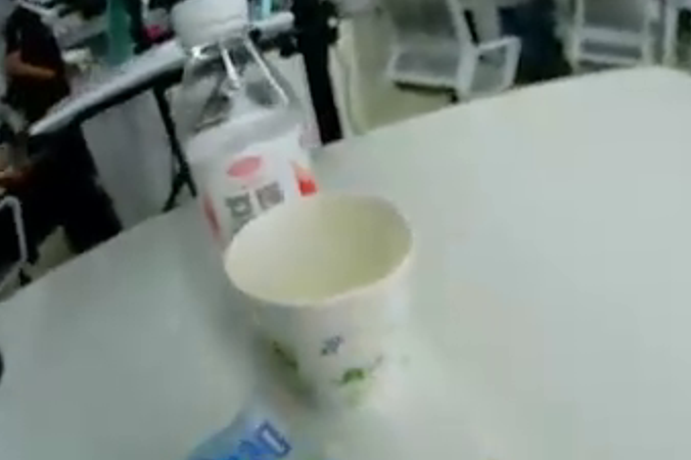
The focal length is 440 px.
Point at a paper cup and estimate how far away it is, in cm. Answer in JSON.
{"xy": [319, 248], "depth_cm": 17.7}
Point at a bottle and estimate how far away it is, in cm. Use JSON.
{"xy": [246, 146], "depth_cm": 16.3}
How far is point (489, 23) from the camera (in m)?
3.040
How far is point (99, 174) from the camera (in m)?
1.386
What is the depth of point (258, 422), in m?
0.165
